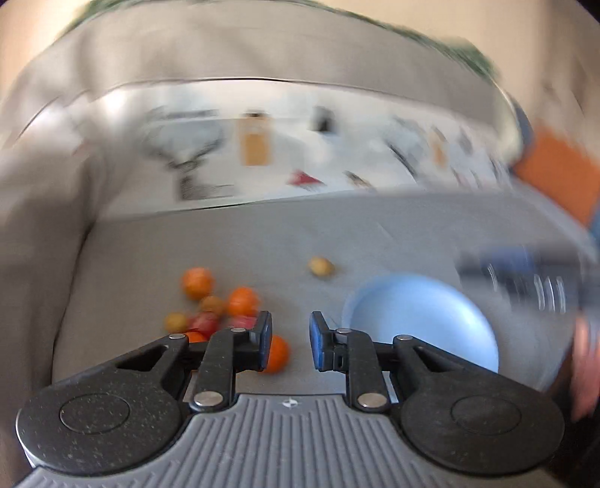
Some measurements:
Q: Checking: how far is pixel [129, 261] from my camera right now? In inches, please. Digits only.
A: 12.8
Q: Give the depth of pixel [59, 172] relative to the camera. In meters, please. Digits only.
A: 0.245
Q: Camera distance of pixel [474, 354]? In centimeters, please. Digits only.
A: 27.2
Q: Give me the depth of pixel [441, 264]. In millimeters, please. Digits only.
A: 429
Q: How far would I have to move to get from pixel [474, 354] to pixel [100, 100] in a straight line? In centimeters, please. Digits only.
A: 73.7
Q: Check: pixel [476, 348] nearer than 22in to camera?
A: yes
